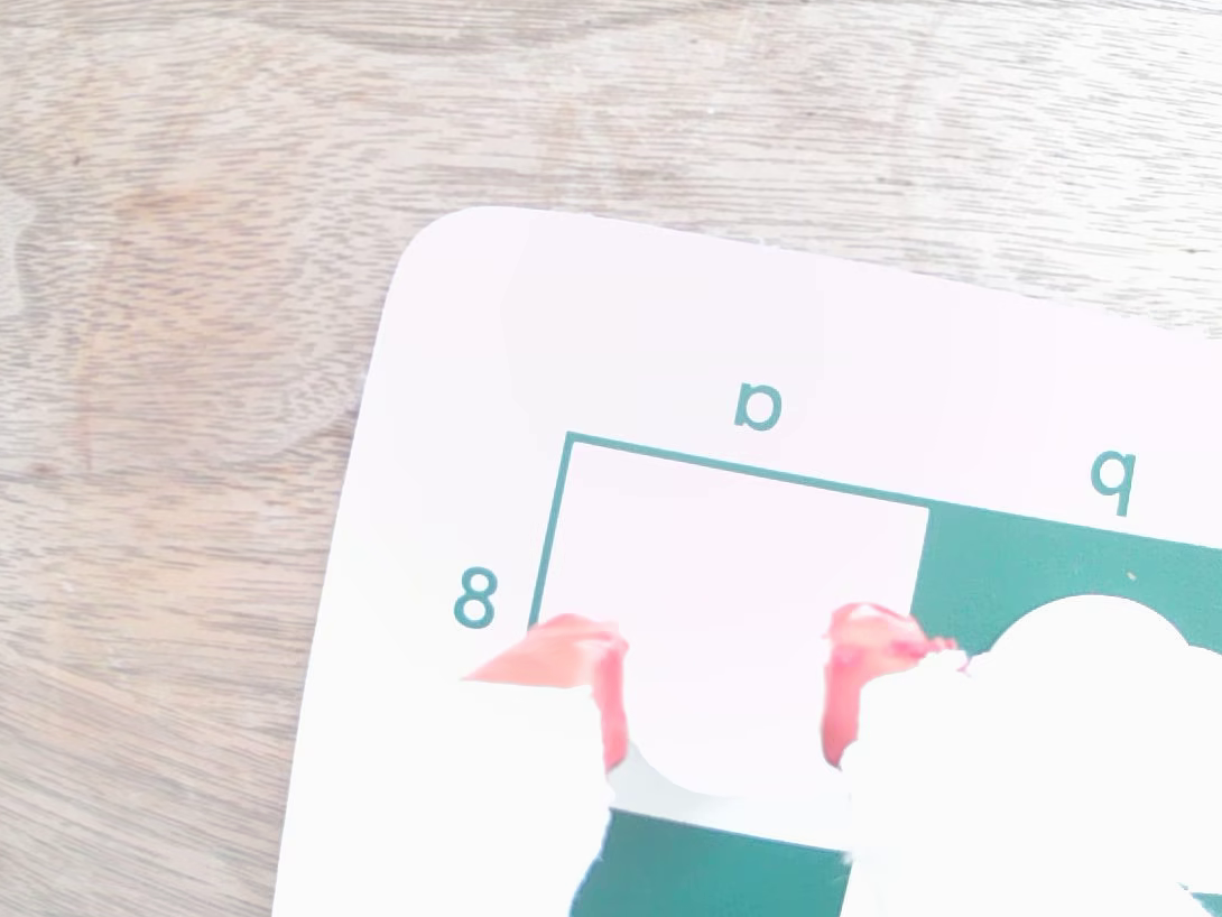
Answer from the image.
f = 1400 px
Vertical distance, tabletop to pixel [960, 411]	0.0 centimeters.
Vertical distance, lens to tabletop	14.3 centimeters.
